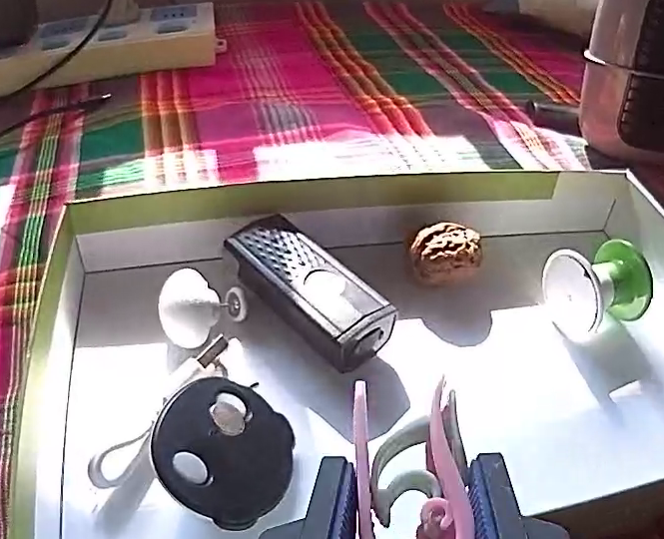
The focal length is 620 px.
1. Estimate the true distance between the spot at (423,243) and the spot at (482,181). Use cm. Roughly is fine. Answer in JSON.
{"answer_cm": 4}
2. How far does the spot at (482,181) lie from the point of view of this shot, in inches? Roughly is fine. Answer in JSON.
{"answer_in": 10}
